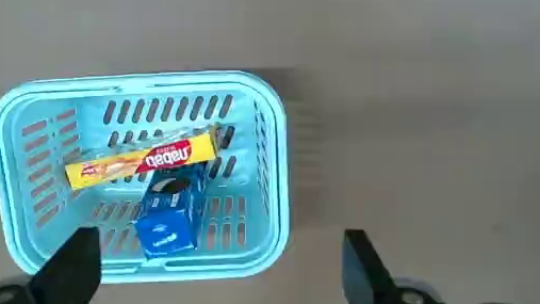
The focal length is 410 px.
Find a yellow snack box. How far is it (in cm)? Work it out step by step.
Location: (183, 146)
Endpoints: (67, 173), (216, 140)
Size in the image = √((216 − 67)² + (173 − 140)²) = 153 px
Real size ≈ 20.1 cm
Distance = focal length × real size / size in the image = 410 × 20.1 / 153 = 53.9 cm
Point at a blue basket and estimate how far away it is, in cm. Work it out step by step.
Location: (44, 122)
Endpoints: (134, 75), (143, 280)
Size in the image = √((143 − 134)² + (280 − 75)²) = 205 px
Real size ≈ 23.8 cm
Distance = focal length × real size / size in the image = 410 × 23.8 / 205 = 47.6 cm
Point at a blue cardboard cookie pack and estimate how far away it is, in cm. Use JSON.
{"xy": [166, 223], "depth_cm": 46.5}
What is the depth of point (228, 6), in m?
0.59
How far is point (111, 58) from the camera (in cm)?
60.9
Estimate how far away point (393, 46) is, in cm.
60.1
